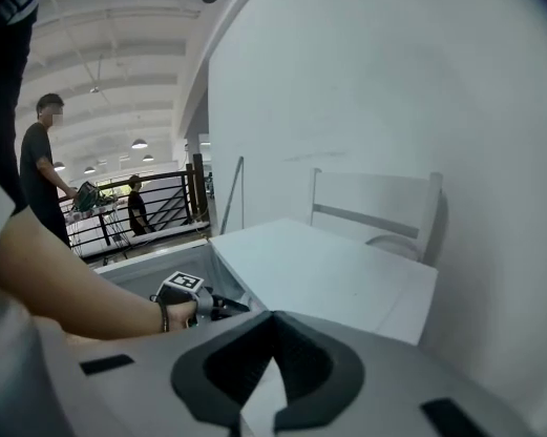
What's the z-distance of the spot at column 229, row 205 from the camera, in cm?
92.8 centimetres
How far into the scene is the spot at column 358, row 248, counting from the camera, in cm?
29.2 centimetres
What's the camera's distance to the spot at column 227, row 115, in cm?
96.3 centimetres
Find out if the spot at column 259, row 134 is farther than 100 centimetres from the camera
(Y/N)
N
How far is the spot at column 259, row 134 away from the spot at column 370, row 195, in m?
0.573 metres
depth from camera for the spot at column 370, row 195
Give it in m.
0.328 metres
